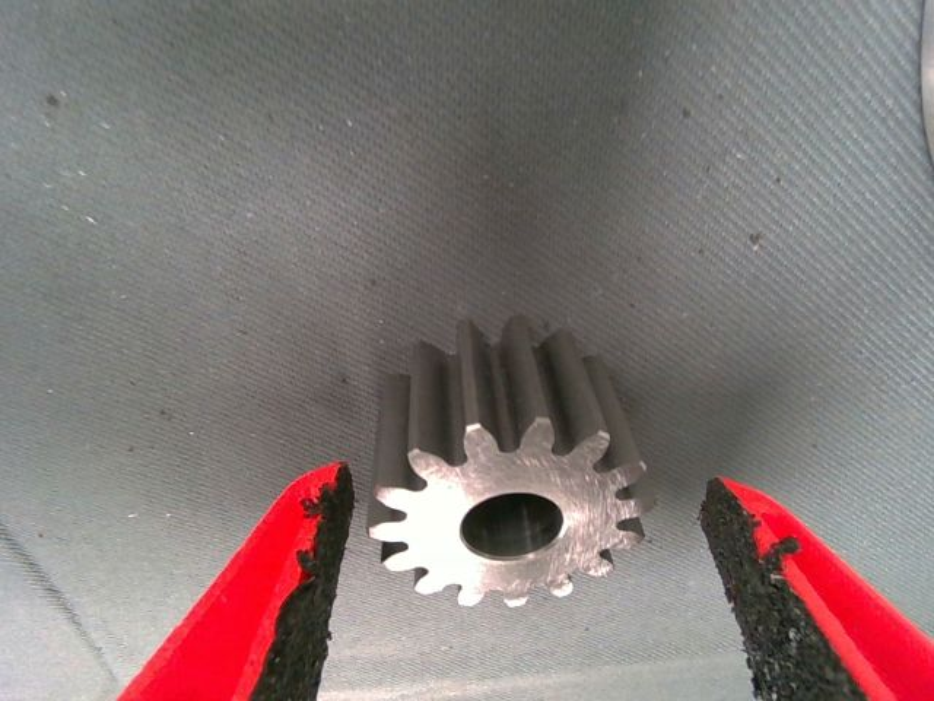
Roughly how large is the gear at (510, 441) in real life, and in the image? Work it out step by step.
Real size ≈ 4.6 cm
Edges: (510, 322), (510, 605)
Size in the image = 605 - 322 = 283 px
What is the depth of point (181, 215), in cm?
7.6
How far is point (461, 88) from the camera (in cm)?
7.0
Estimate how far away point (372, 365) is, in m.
0.09
